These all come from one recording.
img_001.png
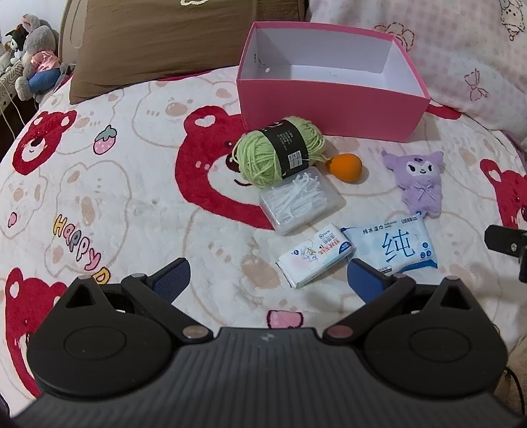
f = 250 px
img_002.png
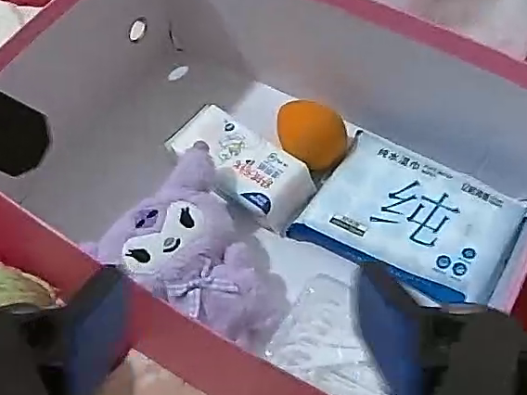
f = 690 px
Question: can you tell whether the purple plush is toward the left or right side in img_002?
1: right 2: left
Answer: 2

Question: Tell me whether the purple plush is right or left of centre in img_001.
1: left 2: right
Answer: 2

